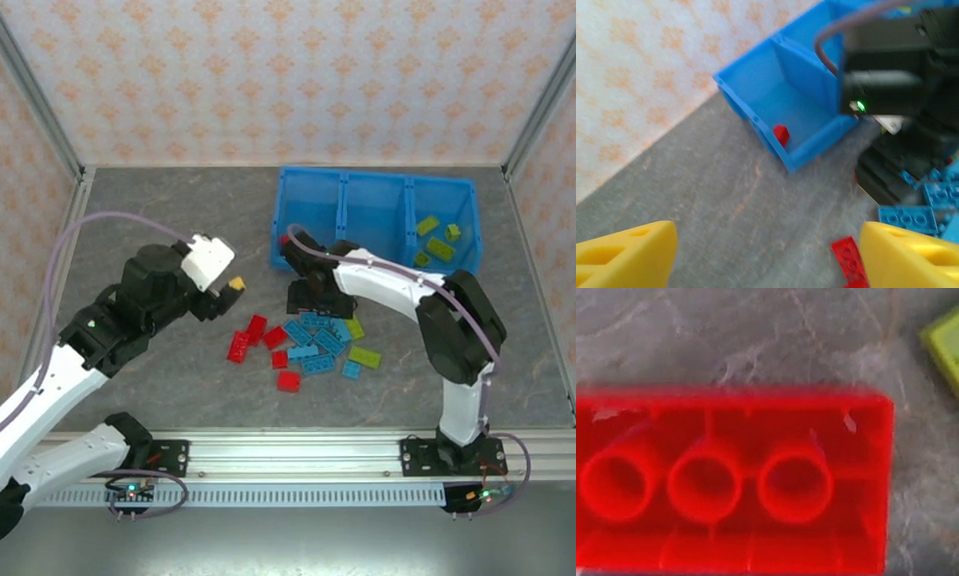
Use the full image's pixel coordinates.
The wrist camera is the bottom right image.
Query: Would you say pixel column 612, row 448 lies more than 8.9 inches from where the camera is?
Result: nope
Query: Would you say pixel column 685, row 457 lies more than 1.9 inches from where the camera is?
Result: yep
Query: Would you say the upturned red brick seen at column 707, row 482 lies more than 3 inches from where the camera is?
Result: yep
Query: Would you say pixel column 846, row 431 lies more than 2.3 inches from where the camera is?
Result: yep
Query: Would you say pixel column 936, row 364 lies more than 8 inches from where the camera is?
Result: nope
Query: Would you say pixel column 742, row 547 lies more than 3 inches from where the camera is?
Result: yep
